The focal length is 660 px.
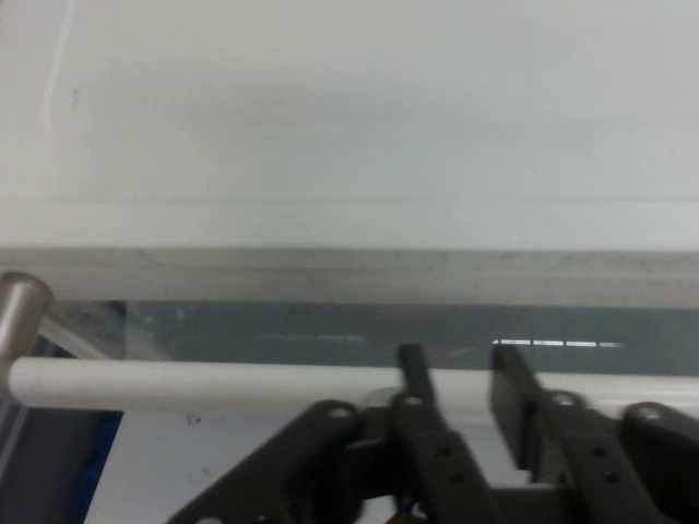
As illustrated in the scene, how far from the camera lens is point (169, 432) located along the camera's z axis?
53.9 cm

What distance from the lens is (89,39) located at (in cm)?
30.5

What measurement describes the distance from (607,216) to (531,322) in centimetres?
28.5

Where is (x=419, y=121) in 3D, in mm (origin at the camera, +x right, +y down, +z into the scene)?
(29, -58, 272)

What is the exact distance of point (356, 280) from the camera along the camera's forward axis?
0.262 m

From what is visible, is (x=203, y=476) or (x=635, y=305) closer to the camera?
(x=635, y=305)

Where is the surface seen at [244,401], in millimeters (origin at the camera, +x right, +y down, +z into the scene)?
(-39, 52, 245)

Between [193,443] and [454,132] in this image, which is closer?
[454,132]

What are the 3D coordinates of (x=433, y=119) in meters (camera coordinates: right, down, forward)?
(0.034, -0.058, 0.272)

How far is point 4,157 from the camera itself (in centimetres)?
28.0

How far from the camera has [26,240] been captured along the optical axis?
260mm

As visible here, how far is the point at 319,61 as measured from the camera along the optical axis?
29.0cm

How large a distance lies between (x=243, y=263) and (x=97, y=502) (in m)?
0.360

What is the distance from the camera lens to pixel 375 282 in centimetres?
26.3

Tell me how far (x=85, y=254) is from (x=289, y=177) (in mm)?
85

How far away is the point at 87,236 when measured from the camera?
0.258 meters

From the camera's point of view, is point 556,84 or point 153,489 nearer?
point 556,84

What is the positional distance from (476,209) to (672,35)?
0.386ft

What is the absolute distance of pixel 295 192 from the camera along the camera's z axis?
26.1 centimetres

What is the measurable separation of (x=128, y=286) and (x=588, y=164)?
0.632 feet

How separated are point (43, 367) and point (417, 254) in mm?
148
